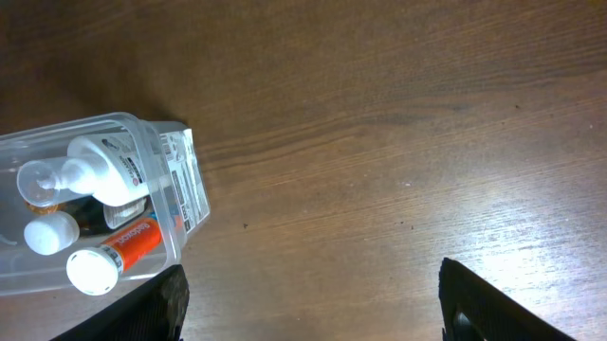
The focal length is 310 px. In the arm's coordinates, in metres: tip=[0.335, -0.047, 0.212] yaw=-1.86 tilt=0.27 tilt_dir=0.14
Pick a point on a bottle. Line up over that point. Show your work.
Bottle: at (98, 171)
Where the gripper would land: (327, 163)
Offset right in the picture ≈ -0.163 m
Offset up in the picture ≈ 0.008 m, ignoring height (the point only appears below the landing spot because of the viewpoint)
Picture right, in the arm's axes = (cos(yaw), sin(yaw)) = (cos(-1.86), sin(-1.86)) = (-0.285, -0.958)
Picture up, in the arm's axes = (-sin(yaw), cos(yaw)) = (0.958, -0.285)
Move = offset right × picture right + offset up × picture up = -0.163 × (-0.285, -0.958) + 0.008 × (0.958, -0.285) = (0.054, 0.154) m
Target = tip + move = (0.335, -0.047) + (0.054, 0.154) = (0.389, 0.107) m
Length of the move = √(0.054² + 0.154²) = 0.163 m
Lined up to begin with (within 0.02 m)? 0.163 ≥ 0.02, so no
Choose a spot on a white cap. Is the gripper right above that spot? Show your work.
White cap: at (51, 232)
Where the gripper would land: (327, 163)
Offset right in the picture ≈ -0.203 m
Offset up in the picture ≈ -0.039 m
Picture right, in the arm's axes = (cos(yaw), sin(yaw)) = (cos(-1.86), sin(-1.86)) = (-0.285, -0.958)
Picture up, in the arm's axes = (-sin(yaw), cos(yaw)) = (0.958, -0.285)
Move = offset right × picture right + offset up × picture up = -0.203 × (-0.285, -0.958) + (-0.039) × (0.958, -0.285) = (0.020, 0.206) m
Target = tip + move = (0.335, -0.047) + (0.020, 0.206) = (0.355, 0.159) m
Length of the move = √(0.020² + 0.206²) = 0.207 m
Lined up (within 0.02 m)? 0.207 ≥ 0.02, so no
